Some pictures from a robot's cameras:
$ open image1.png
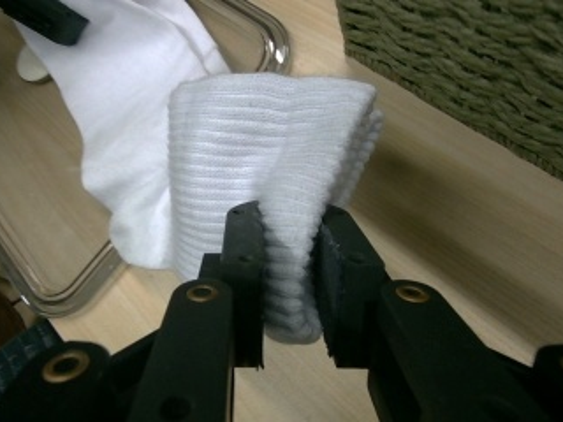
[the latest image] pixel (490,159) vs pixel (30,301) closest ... pixel (490,159)
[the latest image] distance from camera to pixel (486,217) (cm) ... 16.1
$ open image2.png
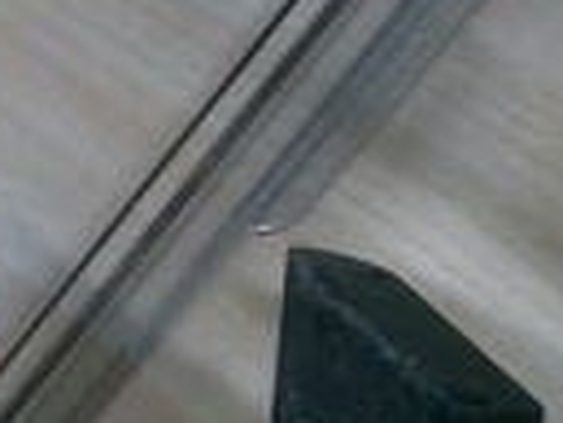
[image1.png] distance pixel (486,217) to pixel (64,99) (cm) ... 24.1
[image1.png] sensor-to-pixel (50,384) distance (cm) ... 5.0
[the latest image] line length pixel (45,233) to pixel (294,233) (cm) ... 3.1
